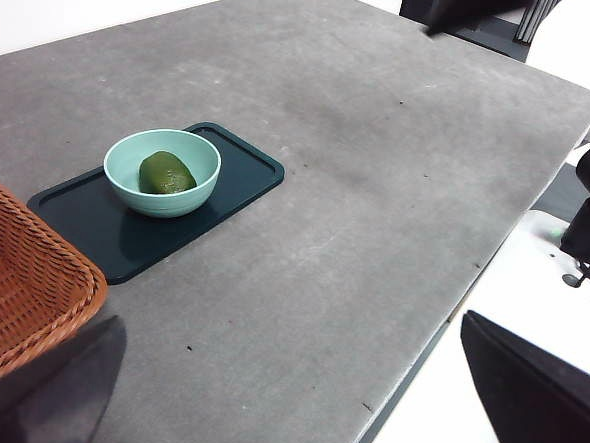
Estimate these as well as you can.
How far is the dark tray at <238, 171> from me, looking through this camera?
58.3 cm
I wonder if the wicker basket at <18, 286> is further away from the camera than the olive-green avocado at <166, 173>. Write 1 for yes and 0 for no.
0
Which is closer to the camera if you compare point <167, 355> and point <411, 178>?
Point <167, 355>
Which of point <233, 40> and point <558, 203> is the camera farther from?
Point <233, 40>
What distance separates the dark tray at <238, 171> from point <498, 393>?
50.5 cm
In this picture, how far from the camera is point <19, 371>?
9.2 cm
